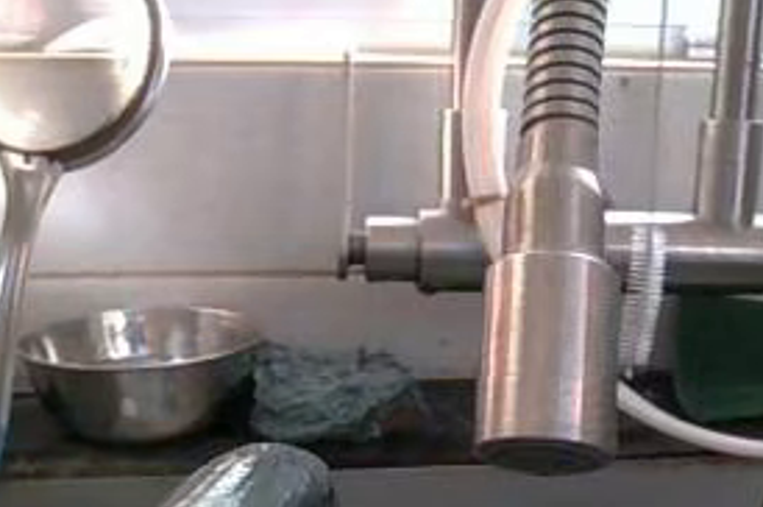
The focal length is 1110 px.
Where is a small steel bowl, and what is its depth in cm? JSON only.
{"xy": [132, 377], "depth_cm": 38.5}
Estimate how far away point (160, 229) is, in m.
0.428
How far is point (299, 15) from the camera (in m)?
0.476
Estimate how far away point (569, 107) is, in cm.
19.8
